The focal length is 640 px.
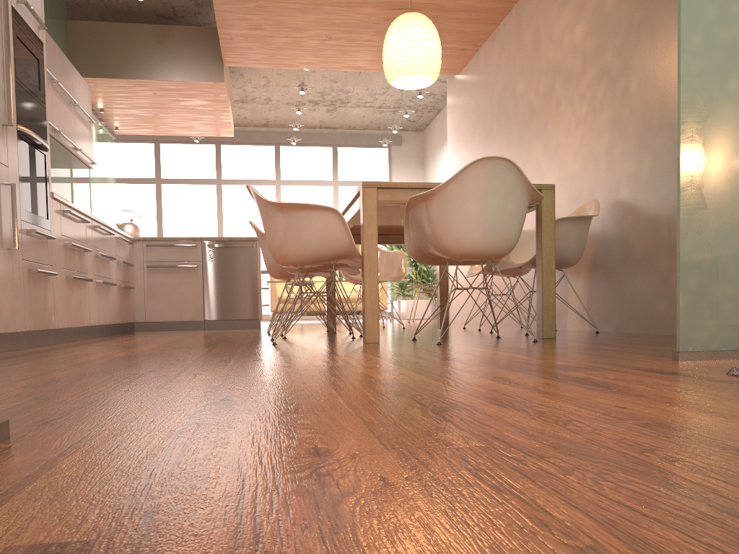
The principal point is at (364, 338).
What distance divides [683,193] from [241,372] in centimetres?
140

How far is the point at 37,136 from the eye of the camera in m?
3.44

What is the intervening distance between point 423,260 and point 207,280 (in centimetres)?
328

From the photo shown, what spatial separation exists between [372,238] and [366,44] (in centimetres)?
392

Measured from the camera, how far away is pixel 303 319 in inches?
450

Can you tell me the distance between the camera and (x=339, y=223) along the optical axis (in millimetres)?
3259

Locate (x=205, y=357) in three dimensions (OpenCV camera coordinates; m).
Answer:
(-0.61, 0.07, 2.44)

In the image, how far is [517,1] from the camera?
17.9 ft

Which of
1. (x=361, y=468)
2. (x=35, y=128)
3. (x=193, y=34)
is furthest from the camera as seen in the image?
(x=193, y=34)

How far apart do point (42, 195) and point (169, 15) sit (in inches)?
168

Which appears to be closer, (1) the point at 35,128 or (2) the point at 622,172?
(1) the point at 35,128

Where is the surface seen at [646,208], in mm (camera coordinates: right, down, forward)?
(1649, -760, 3722)

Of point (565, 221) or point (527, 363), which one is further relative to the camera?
point (565, 221)

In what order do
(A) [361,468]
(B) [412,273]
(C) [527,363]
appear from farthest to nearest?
1. (B) [412,273]
2. (C) [527,363]
3. (A) [361,468]

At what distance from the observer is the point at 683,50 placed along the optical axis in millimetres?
1871

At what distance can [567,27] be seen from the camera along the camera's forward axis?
4.62 meters

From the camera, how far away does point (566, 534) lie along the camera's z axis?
0.48 m

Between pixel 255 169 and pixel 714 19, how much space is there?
996 centimetres

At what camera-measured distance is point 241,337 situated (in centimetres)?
432

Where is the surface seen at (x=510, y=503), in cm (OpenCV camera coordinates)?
(13, 14, 56)

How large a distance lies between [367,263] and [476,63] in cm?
431

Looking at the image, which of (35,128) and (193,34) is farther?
(193,34)

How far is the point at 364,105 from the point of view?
10.1 meters
